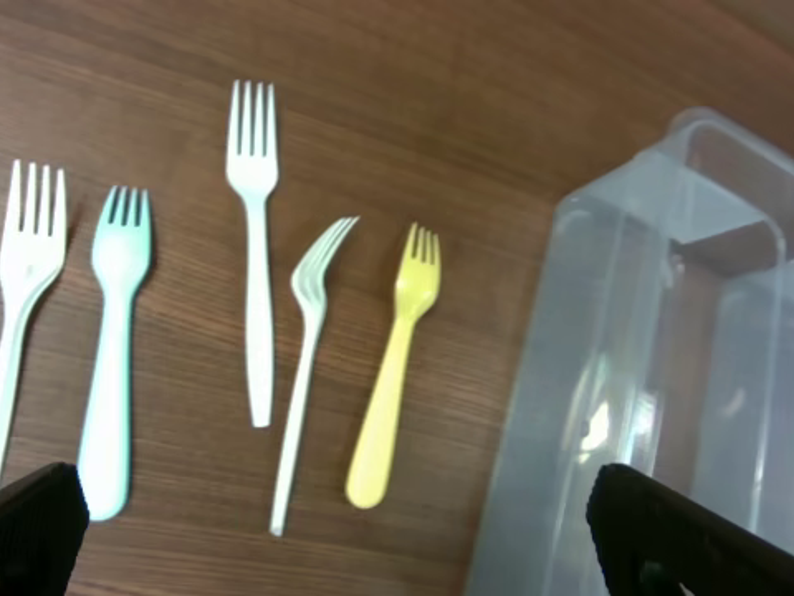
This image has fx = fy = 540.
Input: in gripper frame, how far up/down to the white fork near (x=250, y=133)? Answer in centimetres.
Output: Up: 2.4 centimetres.
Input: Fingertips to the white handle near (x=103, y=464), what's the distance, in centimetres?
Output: 18.8 centimetres.
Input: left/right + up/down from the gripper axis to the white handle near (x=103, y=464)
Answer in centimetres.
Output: Left: 10.8 centimetres, down: 10.3 centimetres.
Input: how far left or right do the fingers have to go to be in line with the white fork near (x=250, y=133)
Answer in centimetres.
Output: Left: 5.0 centimetres.
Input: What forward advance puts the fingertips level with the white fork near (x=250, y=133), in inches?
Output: 9.2 inches.
